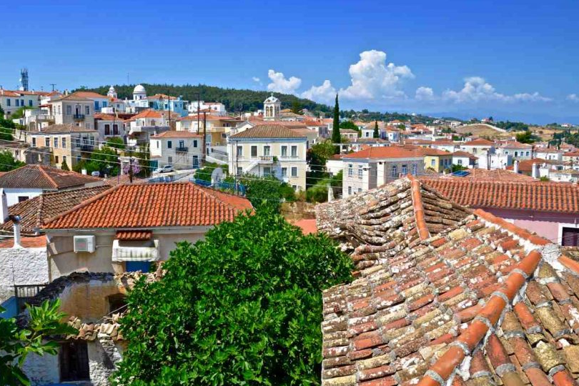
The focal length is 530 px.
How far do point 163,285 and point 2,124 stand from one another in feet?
255

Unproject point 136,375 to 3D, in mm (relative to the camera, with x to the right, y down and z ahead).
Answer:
(-1946, 2329, 6789)

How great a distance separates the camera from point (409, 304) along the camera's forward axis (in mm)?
5089

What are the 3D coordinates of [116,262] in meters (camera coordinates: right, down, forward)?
(-5.34, 2.15, 16.42)

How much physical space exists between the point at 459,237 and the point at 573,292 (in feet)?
6.39

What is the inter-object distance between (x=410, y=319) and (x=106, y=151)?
2604 inches

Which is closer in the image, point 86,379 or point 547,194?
point 86,379

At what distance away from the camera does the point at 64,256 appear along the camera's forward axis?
16366 millimetres

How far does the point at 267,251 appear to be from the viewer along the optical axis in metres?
7.43

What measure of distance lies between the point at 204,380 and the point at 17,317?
7.13m

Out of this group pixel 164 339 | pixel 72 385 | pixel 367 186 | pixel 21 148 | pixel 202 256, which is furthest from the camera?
pixel 21 148

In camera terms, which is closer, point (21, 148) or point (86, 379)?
point (86, 379)

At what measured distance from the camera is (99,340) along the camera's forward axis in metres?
11.3

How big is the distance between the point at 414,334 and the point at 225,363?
2252 millimetres

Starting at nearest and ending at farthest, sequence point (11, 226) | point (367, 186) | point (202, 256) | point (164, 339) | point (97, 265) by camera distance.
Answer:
point (164, 339), point (202, 256), point (97, 265), point (11, 226), point (367, 186)

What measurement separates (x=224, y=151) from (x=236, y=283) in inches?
2601

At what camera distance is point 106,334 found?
11.2 m

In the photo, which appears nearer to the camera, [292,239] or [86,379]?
[292,239]

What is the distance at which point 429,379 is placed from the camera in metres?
3.64

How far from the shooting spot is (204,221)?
16.3m

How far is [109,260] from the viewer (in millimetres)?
16636

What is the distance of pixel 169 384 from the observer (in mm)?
5686

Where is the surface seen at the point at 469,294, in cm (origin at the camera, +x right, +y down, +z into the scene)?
(159, 90, 471)
